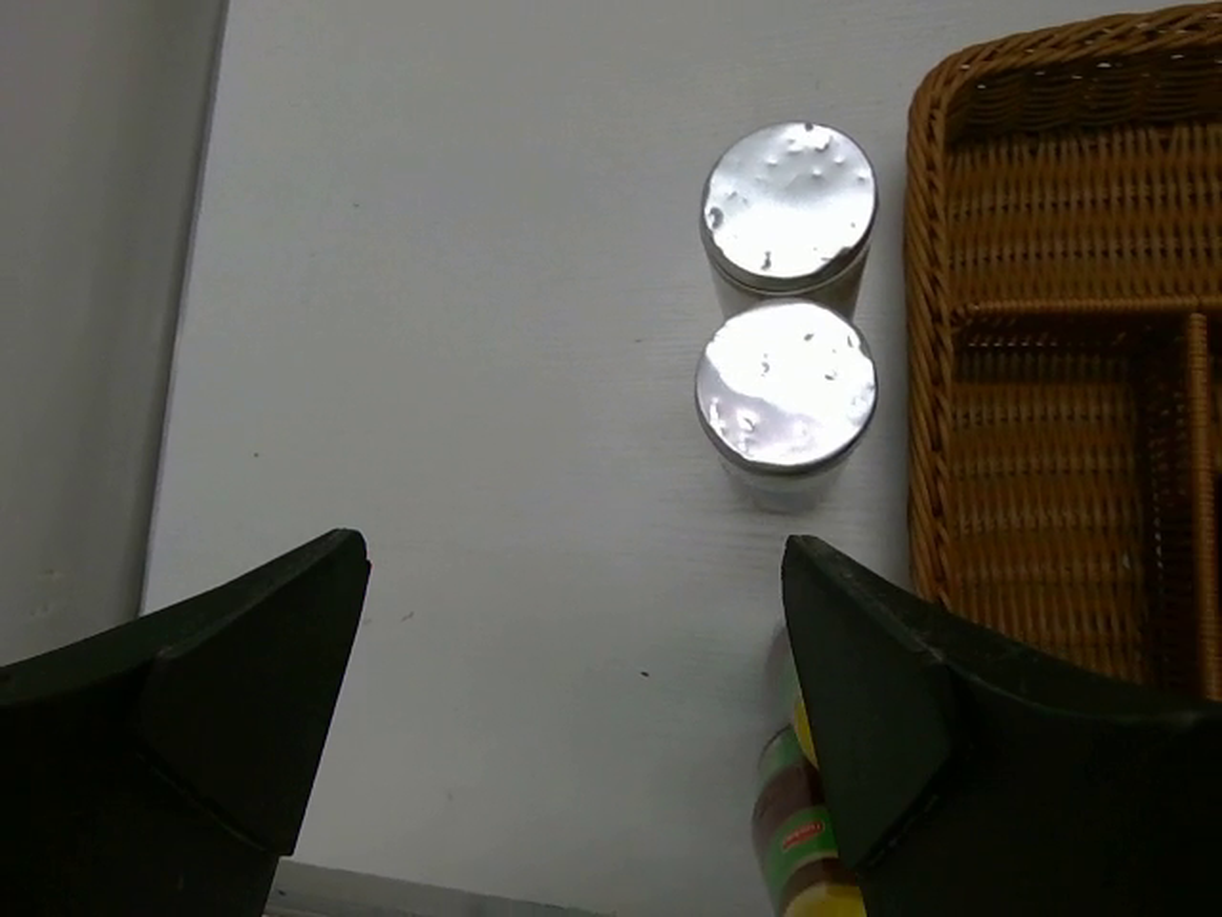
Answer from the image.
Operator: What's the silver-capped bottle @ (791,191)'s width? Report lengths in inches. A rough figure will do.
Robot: Something like 2 in.
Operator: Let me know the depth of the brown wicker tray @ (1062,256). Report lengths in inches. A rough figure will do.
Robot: Estimated at 14 in.
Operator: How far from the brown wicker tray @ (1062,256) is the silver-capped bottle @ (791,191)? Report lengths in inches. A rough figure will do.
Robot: They're about 8 in apart.
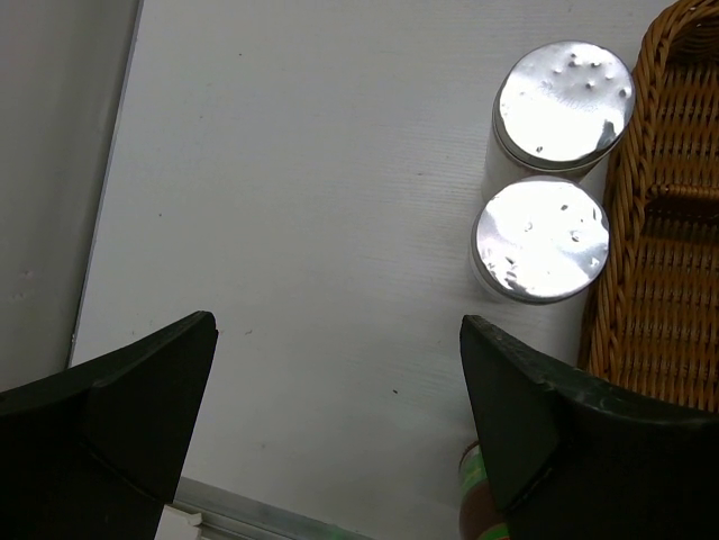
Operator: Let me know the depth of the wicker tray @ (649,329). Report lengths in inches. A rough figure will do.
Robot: Estimated at 12 in.
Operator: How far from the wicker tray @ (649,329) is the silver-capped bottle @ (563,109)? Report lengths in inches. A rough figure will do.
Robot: They're about 8 in apart.
